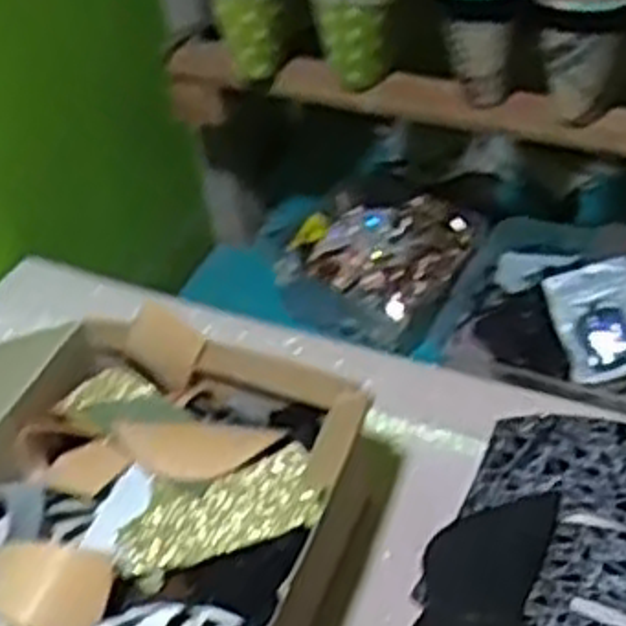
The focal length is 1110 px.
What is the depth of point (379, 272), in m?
0.992
